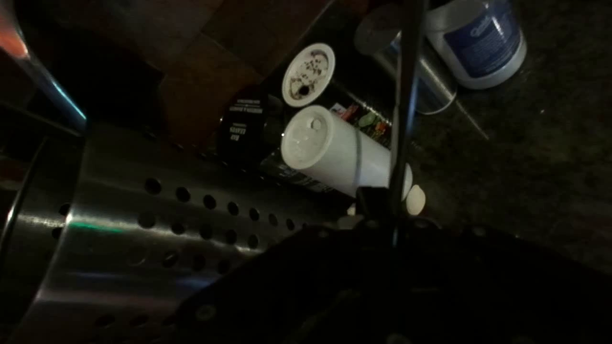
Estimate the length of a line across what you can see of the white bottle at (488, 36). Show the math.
True span ≈ 4.4 cm
Opposite edges: (441, 56), (517, 25)
Apparent span = √((517 - 441)² + (56 - 25)²) = 82 px
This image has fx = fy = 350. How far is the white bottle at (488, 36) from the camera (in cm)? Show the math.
Distance = focal length · true span / apparent span = 350 · 4.4 / 82 = 18.8 cm
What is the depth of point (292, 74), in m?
0.22
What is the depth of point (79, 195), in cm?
13.7
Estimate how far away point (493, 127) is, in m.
0.22
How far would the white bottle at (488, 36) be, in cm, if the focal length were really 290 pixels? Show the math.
Distance = focal length · true span / apparent span = 290 · 4.4 / 82 = 15.6 cm
